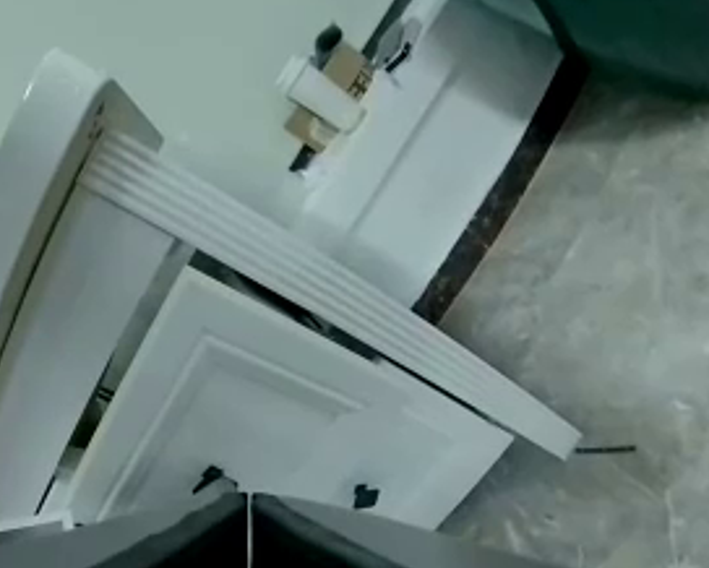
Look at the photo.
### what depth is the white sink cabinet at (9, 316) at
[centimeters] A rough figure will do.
Approx. 23 cm.

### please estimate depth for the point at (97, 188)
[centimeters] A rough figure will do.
Approx. 24 cm.

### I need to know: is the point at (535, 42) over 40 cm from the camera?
Yes.

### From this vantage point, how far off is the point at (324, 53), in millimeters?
Approx. 857 mm.

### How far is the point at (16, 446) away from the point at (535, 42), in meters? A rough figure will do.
Approx. 1.22 m.

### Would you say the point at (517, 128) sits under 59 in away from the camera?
Yes.

